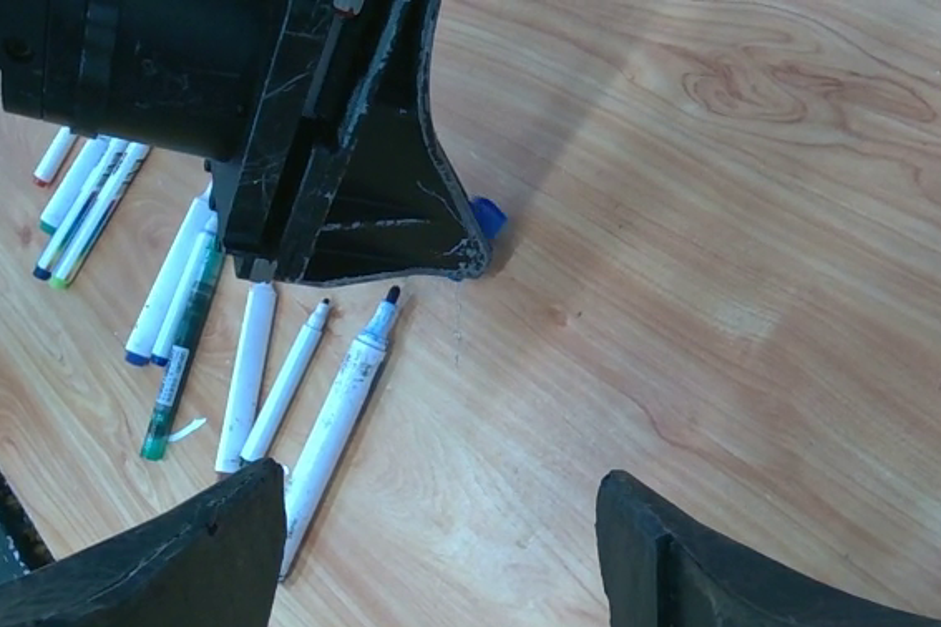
fingers to the pen @ (354, 377) forward along the gripper's pointing direction - 114 mm
the pen @ (354, 377) left-right relation to gripper - left
